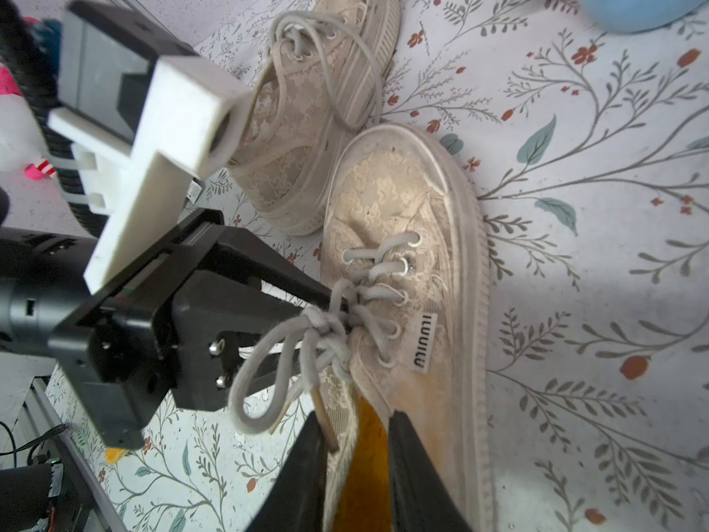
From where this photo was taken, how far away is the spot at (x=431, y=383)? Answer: ~0.123 metres
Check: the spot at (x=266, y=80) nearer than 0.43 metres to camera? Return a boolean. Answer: true
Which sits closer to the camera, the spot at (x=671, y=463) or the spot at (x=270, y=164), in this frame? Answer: the spot at (x=671, y=463)
